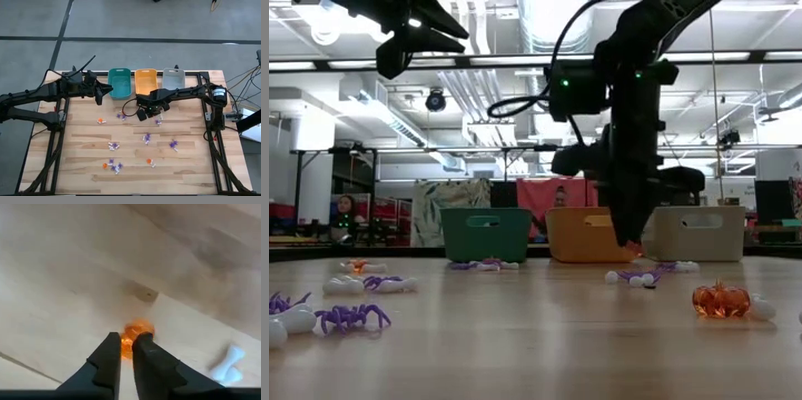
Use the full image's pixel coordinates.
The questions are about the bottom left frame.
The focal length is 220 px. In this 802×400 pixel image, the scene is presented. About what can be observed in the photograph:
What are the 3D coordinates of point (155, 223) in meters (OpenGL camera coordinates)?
(0.013, 0.043, -0.122)

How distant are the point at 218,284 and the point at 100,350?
0.09 meters

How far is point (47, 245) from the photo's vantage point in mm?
124

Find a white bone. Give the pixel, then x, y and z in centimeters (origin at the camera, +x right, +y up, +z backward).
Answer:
(227,364), at (6.2, -4.0, -14.6)

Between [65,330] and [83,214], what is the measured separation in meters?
0.07

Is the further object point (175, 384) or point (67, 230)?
point (67, 230)

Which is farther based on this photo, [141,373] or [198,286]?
[198,286]

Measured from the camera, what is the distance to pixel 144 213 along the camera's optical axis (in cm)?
12.1

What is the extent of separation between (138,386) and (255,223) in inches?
4.08

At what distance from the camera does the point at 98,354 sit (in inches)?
3.10

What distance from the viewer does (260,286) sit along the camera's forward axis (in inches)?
5.23

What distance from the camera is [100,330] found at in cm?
13.9

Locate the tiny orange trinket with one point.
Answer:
(132, 332)

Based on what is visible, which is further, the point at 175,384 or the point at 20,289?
the point at 20,289

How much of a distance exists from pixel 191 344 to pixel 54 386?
9.8 cm

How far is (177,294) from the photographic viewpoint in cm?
13.3

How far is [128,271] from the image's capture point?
0.423 ft

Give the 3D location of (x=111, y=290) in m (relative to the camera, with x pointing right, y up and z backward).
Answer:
(-0.011, 0.007, -0.132)

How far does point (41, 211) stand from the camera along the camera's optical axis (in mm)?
119
